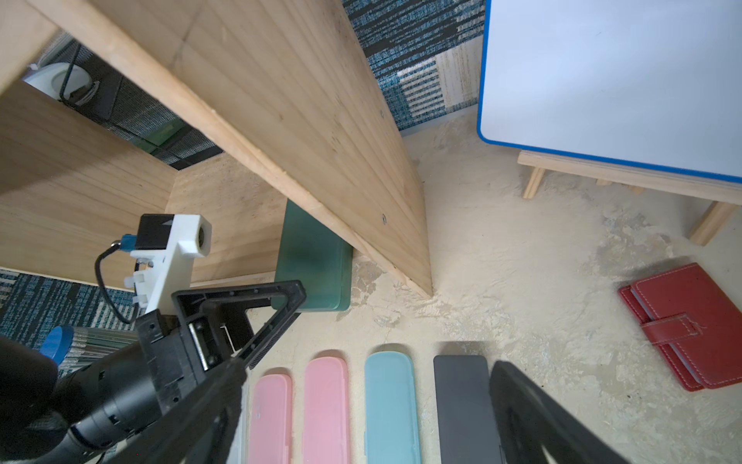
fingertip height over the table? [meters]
The tips are 0.325 metres up.
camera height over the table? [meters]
It's 0.423 metres up.
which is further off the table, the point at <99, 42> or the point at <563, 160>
The point at <99, 42> is higher.
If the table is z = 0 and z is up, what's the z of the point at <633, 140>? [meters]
It's 0.110 metres up.
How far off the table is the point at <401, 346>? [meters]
Its height is 0.000 metres.
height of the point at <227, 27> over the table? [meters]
Its height is 0.388 metres.
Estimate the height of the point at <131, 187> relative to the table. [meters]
It's 0.267 metres up.
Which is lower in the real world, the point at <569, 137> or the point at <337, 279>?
The point at <569, 137> is lower.
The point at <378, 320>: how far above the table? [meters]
Its height is 0.000 metres.
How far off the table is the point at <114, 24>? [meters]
Its height is 0.413 metres.
